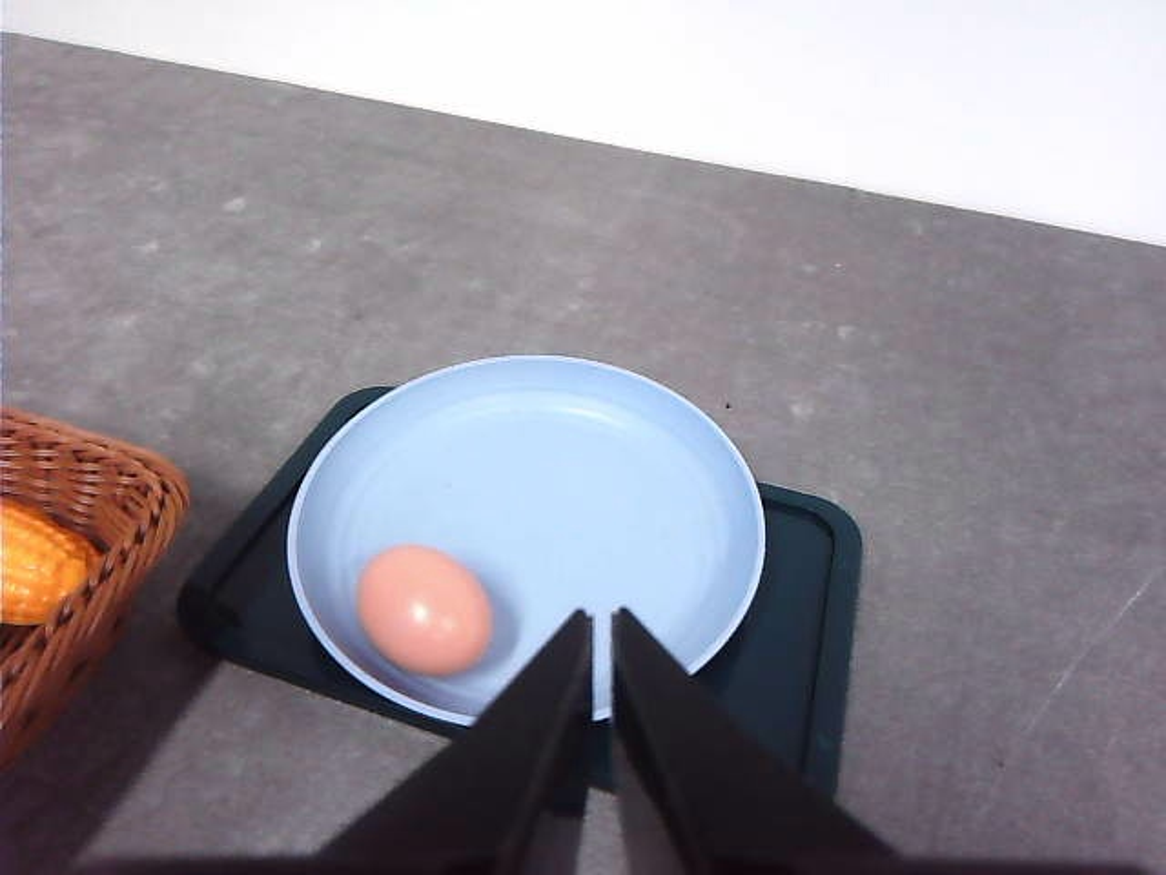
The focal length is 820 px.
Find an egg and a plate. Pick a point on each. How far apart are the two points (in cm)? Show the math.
Egg: pixel (423, 606), depth ≈ 29.9 cm
Plate: pixel (580, 487), depth ≈ 38.8 cm
Gap in the image plane ≈ 6.6 cm
Depth gap = 38.8 - 29.9 = 8.9 cm
Distance = √(gap in the image plane² + depth gap²) = √(6.6² + 8.9²) = 11.1 cm
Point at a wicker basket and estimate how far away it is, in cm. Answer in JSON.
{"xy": [102, 487], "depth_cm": 32.2}
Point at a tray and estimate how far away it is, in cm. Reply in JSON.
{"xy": [778, 675], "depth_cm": 33.2}
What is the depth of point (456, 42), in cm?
66.8
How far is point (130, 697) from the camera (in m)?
0.31
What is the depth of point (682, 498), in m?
0.38
